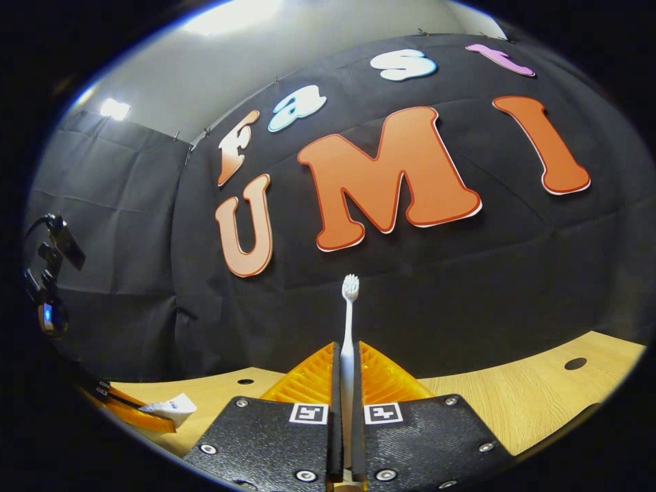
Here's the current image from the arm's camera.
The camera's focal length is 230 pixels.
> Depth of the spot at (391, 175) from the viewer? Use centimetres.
44.6 centimetres
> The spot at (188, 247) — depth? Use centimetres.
82.0 centimetres
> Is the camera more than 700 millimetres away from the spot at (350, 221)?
no
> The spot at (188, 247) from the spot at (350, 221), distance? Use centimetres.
71.7 centimetres
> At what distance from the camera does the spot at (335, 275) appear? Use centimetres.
52.6 centimetres
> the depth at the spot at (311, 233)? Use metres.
0.563 metres
